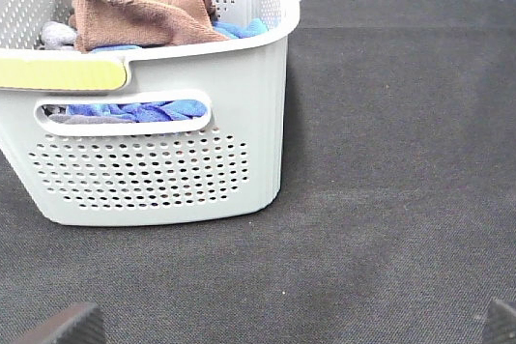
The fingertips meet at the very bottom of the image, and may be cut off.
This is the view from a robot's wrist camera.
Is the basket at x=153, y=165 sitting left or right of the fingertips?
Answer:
Easy: left.
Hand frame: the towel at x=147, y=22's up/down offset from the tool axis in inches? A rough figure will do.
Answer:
Looks like 3in up.
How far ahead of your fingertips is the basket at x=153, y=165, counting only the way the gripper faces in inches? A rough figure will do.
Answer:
Roughly 10in.
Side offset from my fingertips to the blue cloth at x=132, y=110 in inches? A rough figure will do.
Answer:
From here, 5in to the left.
